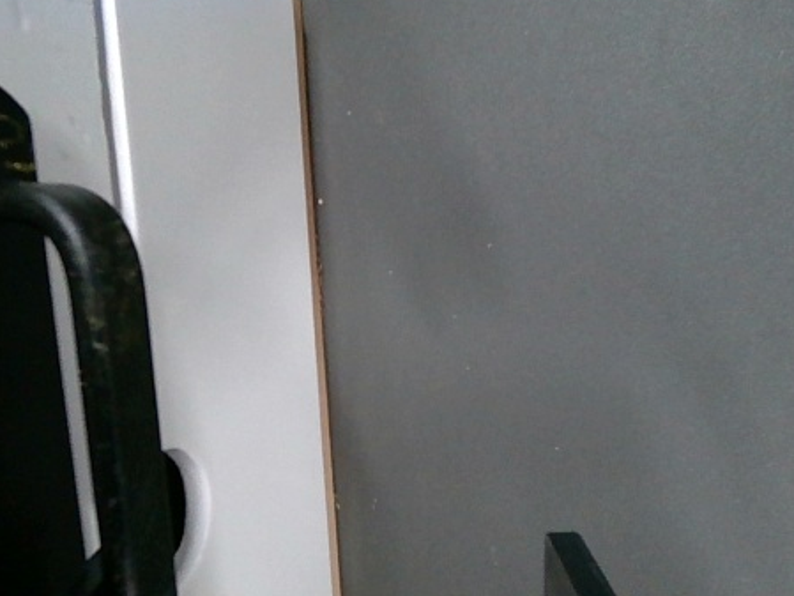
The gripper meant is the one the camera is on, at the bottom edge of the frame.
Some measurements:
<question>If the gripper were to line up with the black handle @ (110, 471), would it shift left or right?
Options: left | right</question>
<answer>left</answer>
